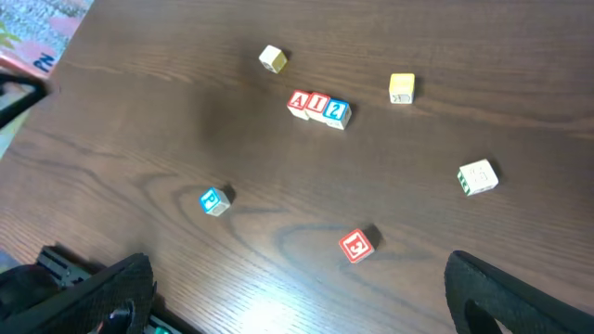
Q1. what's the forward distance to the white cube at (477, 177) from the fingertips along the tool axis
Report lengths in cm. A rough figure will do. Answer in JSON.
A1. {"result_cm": 23}

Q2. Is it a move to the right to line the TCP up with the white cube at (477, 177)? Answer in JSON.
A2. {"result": true}

